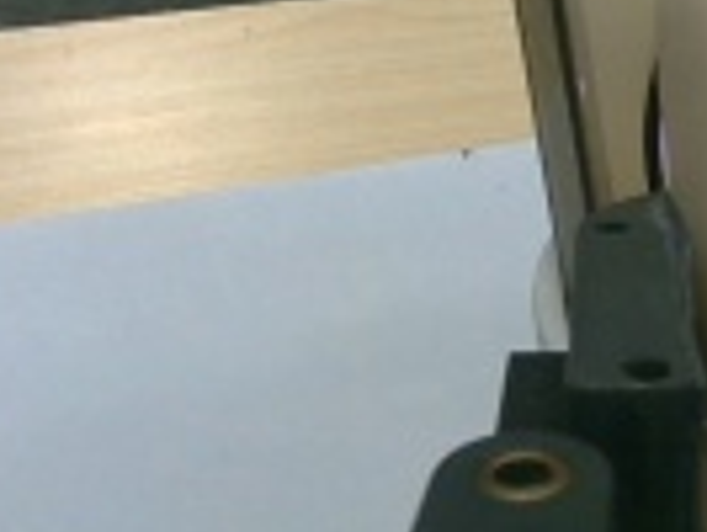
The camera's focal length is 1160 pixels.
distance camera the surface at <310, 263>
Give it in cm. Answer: 26.2 centimeters
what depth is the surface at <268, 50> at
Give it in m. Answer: 0.344 meters
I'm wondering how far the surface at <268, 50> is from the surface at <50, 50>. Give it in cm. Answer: 5.7 centimeters
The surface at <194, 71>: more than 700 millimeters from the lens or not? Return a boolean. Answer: false
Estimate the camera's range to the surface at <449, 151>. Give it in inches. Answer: 12.4 inches
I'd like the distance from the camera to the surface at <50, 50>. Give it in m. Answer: 0.342 meters
